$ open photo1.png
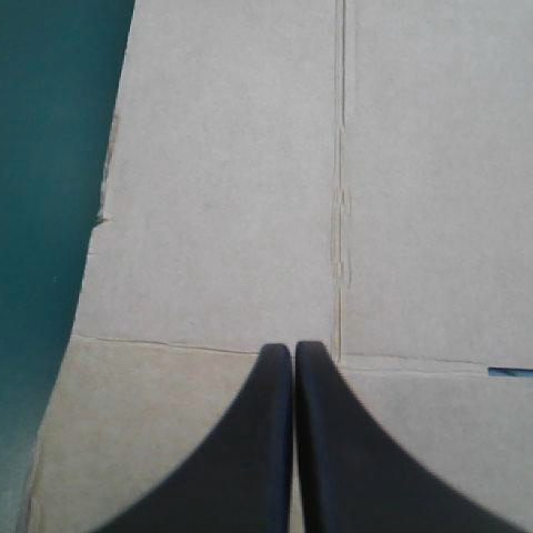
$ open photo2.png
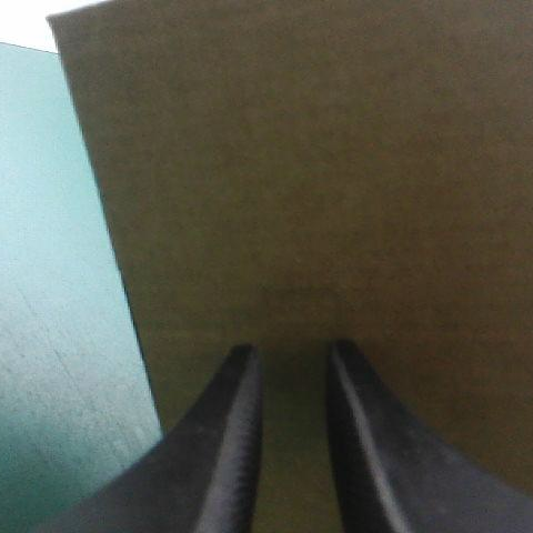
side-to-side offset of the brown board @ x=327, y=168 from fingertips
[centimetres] 0.7 centimeters right, approximately.
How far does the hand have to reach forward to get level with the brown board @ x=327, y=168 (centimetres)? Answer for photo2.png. 0.9 centimeters or so.
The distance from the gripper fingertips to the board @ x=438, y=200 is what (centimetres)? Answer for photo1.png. Around 14.9 centimeters to the board @ x=438, y=200.
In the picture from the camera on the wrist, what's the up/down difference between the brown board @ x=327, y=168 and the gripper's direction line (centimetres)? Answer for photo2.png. Just 4.6 centimeters up.
